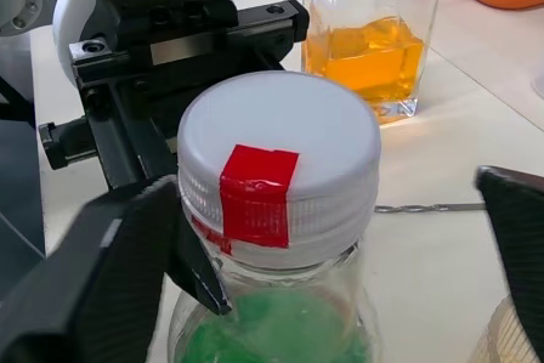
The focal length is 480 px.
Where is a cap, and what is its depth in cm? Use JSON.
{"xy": [277, 163], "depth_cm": 7.0}
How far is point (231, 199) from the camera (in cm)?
6.9
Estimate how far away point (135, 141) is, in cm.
14.0
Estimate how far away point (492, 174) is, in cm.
9.7
